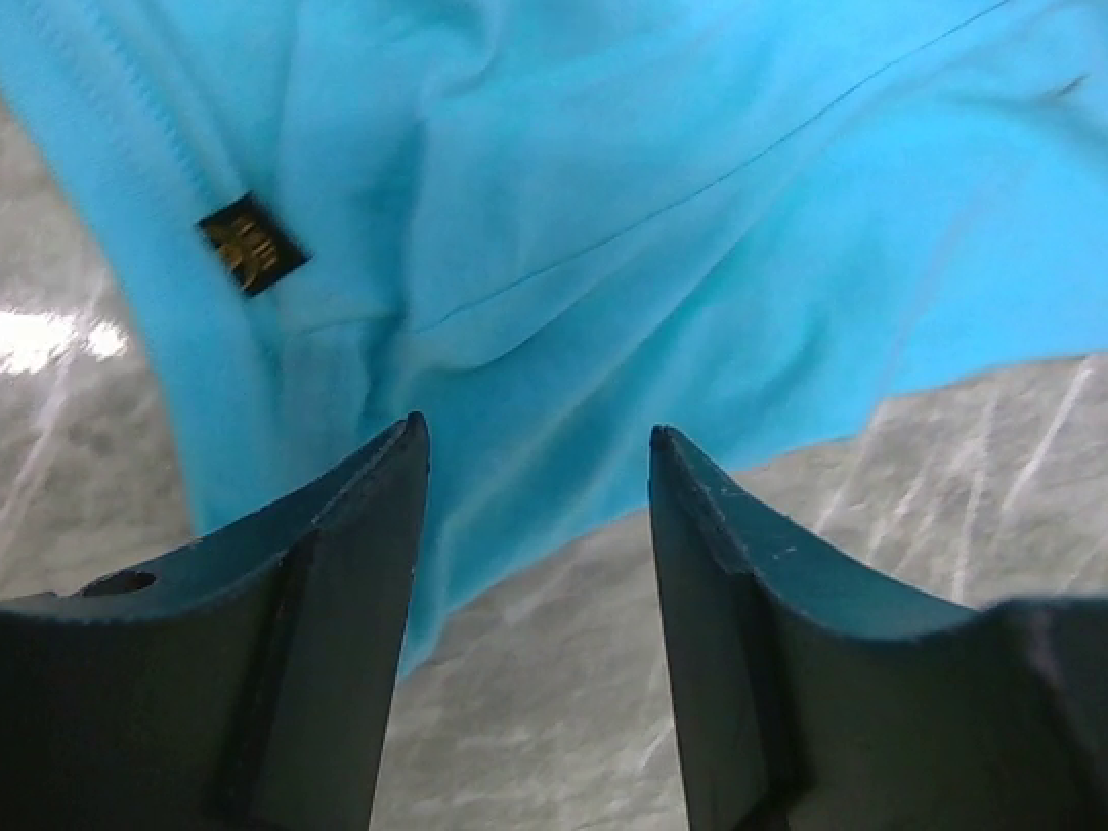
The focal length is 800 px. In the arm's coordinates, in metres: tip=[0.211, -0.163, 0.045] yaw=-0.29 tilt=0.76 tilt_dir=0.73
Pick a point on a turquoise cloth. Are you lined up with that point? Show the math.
Turquoise cloth: pixel (732, 146)
Going straight down, the gripper lands at: (482, 394)
Offset right in the picture ≈ 0.063 m
Offset up in the picture ≈ 0.053 m
Picture right, in the arm's axes = (cos(yaw), sin(yaw)) = (cos(-0.29), sin(-0.29)) = (0.958, -0.286)
Picture up, in the arm's axes = (-sin(yaw), cos(yaw)) = (0.286, 0.958)
Move = offset right × picture right + offset up × picture up = 0.063 × (0.958, -0.286) + 0.053 × (0.286, 0.958) = (0.076, 0.033) m
Goal = tip + move = (0.211, -0.163) + (0.076, 0.033) = (0.287, -0.130) m
Length of the move = √(0.076² + 0.033²) = 0.083 m
Lined up (within 0.02 m)? 0.083 ≥ 0.02, so no
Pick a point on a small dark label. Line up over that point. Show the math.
Small dark label: pixel (246, 236)
Going straight down, the gripper lands at: (482, 394)
Offset right in the picture ≈ -0.044 m
Offset up in the picture ≈ 0.037 m
Picture right, in the arm's axes = (cos(yaw), sin(yaw)) = (cos(-0.29), sin(-0.29)) = (0.958, -0.286)
Picture up, in the arm's axes = (-sin(yaw), cos(yaw)) = (0.286, 0.958)
Move = offset right × picture right + offset up × picture up = -0.044 × (0.958, -0.286) + 0.037 × (0.286, 0.958) = (-0.032, 0.048) m
Goal = tip + move = (0.211, -0.163) + (-0.032, 0.048) = (0.179, -0.115) m
Length of the move = √((-0.032)² + 0.048²) = 0.058 m
Lined up already (within 0.02 m)? 0.058 ≥ 0.02, so no
